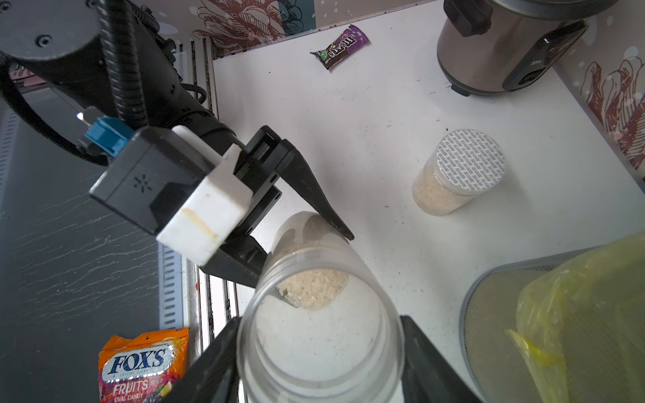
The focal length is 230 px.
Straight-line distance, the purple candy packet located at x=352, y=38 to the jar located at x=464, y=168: 38.7 cm.
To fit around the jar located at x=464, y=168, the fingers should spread 7.9 cm.
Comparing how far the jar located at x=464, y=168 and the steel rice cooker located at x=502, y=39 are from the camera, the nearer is the jar.
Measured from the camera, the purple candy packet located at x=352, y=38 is 50.7 cm away.
